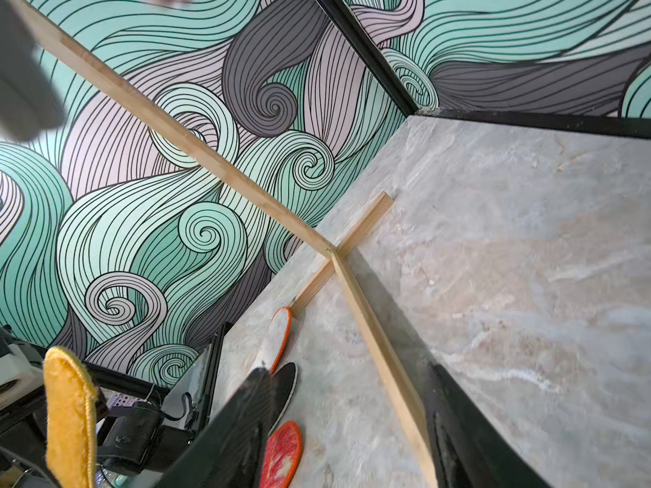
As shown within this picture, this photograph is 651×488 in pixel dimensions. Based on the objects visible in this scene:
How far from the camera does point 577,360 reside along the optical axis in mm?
178

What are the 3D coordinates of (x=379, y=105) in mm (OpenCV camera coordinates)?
(133, -316, 659)

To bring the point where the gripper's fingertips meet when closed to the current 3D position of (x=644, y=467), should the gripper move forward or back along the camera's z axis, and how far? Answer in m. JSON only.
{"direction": "forward", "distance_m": 0.040}

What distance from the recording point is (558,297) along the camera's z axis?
0.206m

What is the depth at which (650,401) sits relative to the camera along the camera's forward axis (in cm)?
14.4

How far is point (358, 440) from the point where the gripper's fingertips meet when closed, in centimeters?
23.5

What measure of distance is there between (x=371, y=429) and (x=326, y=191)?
54.1 cm

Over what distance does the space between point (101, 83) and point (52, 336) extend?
0.727 m

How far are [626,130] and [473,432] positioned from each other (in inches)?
12.45

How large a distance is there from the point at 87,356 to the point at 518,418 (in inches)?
39.23

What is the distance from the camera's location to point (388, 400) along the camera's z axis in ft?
0.914

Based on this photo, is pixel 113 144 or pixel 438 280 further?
pixel 113 144

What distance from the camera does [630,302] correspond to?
0.171m

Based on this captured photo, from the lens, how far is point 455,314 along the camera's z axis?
26.8 centimetres

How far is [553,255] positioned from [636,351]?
84mm

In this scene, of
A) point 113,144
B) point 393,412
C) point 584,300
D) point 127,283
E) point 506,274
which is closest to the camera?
point 584,300

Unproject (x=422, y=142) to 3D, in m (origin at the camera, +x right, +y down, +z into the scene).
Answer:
(0.184, -0.177, 0.501)

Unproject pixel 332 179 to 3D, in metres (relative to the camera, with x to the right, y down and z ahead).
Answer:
(0.021, -0.158, 0.711)

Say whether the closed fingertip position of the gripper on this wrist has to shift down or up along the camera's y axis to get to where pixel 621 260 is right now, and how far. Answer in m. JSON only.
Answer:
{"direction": "up", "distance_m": 0.038}

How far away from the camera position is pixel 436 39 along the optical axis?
0.393 meters

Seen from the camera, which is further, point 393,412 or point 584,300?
point 393,412

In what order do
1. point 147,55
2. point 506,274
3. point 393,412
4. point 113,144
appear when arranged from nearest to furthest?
point 506,274 → point 393,412 → point 147,55 → point 113,144

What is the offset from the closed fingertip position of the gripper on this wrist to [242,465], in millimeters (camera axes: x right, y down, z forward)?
(-29, 6, -20)

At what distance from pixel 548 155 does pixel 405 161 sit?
0.260 m

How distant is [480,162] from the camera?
1.161ft

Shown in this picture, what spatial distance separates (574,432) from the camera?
16.2 centimetres

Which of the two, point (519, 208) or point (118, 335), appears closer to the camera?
point (519, 208)
